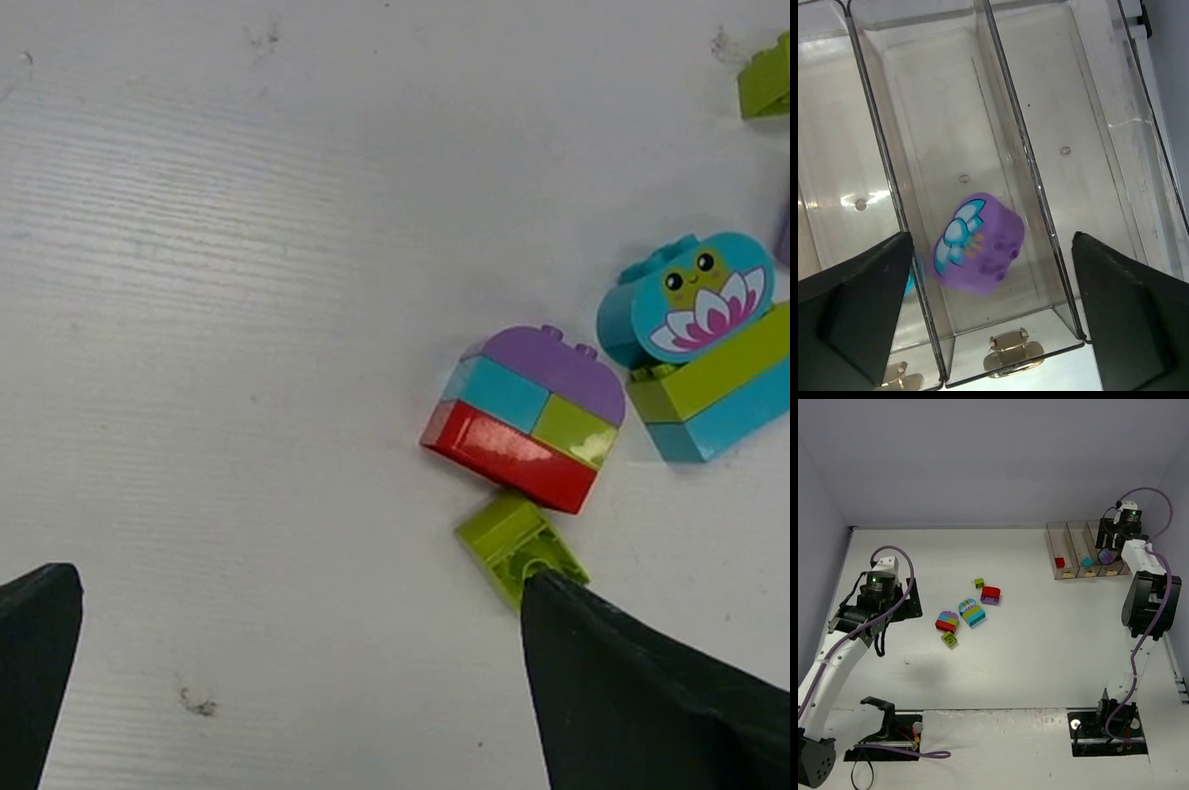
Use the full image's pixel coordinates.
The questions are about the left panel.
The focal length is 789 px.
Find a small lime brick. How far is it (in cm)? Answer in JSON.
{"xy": [509, 543], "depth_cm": 31.2}
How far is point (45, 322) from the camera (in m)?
0.308
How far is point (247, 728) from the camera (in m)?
0.327
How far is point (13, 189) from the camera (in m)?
0.304
